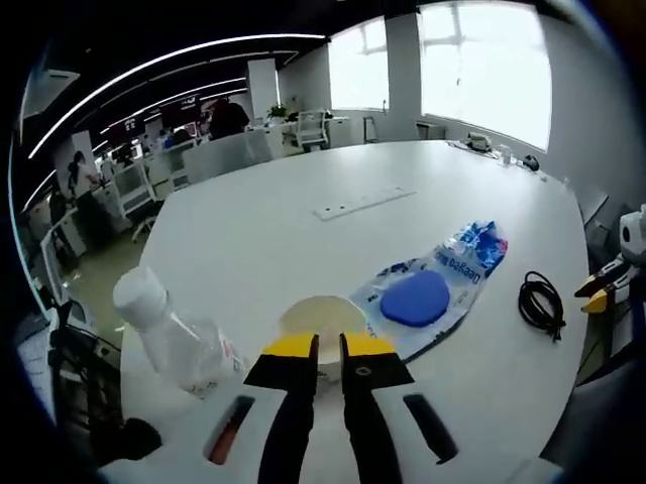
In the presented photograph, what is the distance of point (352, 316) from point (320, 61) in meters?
5.453

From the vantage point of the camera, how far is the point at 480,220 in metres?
0.419

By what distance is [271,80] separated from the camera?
439.5 cm

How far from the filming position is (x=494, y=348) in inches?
7.13

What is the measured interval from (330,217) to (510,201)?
60.9 centimetres

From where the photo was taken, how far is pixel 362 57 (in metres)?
2.733

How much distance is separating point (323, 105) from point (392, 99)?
7.135 ft

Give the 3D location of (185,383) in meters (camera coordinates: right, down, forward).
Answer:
(-0.090, 0.090, 0.087)

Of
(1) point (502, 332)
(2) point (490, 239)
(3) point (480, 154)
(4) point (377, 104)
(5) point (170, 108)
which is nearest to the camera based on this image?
(1) point (502, 332)

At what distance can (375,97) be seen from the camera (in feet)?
9.724

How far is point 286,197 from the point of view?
549 mm

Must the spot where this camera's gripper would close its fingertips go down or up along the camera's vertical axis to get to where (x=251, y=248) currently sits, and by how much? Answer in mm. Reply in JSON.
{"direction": "up", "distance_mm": 35}

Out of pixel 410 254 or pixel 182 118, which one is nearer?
pixel 410 254

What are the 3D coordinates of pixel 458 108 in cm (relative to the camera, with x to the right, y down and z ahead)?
(156.5, -159.9, 186.6)

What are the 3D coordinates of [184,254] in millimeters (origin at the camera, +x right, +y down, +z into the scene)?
(-302, 30, 368)

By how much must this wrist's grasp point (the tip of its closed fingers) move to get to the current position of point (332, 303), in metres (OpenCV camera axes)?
(0.005, 0.004, 0.055)

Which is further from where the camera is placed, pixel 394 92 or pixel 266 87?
pixel 266 87

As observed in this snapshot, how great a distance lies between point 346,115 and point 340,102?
0.413m

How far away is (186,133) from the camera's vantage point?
1.971 m

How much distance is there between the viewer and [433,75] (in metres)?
1.889

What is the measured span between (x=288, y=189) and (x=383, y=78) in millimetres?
3375

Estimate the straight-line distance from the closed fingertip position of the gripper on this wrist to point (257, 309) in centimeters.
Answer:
17.5

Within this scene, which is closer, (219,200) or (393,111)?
(219,200)

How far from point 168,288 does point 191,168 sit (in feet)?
2.375

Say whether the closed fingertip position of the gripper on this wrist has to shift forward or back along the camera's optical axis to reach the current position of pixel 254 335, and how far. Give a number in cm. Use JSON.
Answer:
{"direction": "forward", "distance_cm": 10.8}

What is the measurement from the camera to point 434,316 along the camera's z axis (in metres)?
0.227

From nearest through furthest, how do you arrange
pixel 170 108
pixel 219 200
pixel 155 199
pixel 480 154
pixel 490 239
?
pixel 490 239 < pixel 219 200 < pixel 480 154 < pixel 155 199 < pixel 170 108
